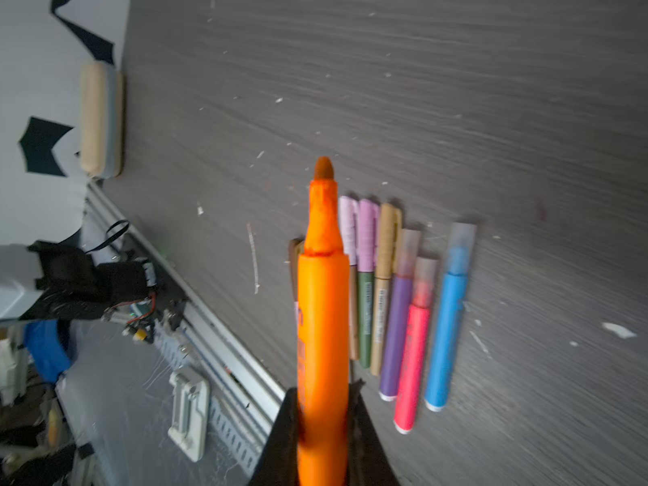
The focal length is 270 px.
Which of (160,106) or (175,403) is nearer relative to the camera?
(175,403)

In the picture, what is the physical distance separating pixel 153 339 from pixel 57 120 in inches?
17.18

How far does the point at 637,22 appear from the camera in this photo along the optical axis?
152 mm

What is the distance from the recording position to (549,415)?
0.175 metres

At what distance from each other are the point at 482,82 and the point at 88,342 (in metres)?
0.825

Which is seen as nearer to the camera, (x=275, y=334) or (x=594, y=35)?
(x=594, y=35)

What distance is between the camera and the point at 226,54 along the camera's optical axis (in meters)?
0.337

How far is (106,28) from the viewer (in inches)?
20.02

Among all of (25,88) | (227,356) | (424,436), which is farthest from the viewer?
(25,88)

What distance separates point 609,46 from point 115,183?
66.5 centimetres

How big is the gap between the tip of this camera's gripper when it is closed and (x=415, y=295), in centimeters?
13.6

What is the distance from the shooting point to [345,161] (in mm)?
252

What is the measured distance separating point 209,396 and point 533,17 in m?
0.477

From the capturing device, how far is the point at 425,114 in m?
0.213

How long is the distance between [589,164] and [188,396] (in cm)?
45.1

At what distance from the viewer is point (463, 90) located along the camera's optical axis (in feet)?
0.651

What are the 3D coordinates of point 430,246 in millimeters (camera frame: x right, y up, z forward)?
(83, -3, 213)

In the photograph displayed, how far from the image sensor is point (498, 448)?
191 mm

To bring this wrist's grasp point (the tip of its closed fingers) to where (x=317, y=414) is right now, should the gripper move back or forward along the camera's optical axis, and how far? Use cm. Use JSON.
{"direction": "back", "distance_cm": 1.9}

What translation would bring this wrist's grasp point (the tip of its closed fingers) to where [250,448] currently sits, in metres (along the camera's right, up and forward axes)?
(-0.087, -0.180, 0.232)

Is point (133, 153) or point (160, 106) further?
point (133, 153)

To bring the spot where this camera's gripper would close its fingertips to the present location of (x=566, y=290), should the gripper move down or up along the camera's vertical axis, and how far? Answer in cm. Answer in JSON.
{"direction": "up", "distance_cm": 2.4}

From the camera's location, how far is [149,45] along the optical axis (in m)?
0.437

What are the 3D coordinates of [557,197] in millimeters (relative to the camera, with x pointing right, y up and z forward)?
(147, 27, 171)

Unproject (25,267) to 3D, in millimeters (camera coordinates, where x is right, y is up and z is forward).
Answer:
(-330, -25, 301)

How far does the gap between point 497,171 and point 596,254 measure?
7.3 centimetres

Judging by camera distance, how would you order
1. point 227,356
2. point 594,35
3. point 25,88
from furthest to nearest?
point 25,88, point 227,356, point 594,35
